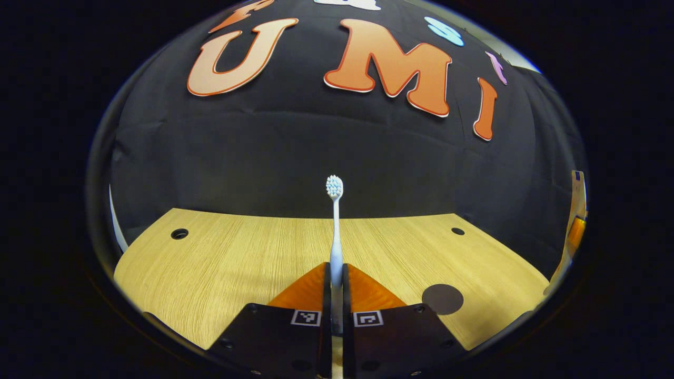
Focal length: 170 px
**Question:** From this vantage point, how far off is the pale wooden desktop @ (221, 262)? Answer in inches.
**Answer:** 10.2

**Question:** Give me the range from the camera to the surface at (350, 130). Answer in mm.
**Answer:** 381

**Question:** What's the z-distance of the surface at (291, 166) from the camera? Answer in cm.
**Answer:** 40.6

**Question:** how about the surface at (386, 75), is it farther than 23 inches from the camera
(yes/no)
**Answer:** no

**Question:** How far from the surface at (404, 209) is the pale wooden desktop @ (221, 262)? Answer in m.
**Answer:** 0.555

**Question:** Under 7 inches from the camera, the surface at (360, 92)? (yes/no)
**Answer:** no

